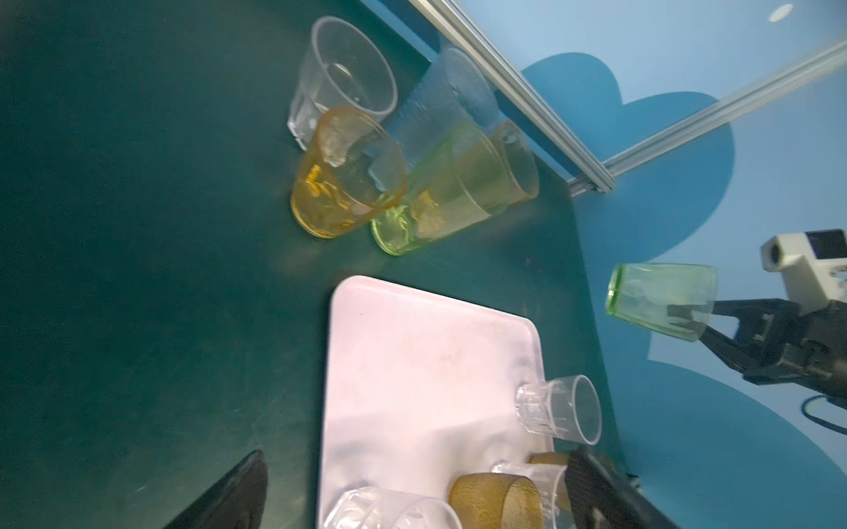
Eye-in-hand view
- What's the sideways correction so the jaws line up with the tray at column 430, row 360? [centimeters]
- Right 2.0 cm
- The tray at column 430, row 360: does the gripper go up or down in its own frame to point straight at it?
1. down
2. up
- 1
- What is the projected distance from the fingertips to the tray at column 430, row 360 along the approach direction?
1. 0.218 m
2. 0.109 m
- 1
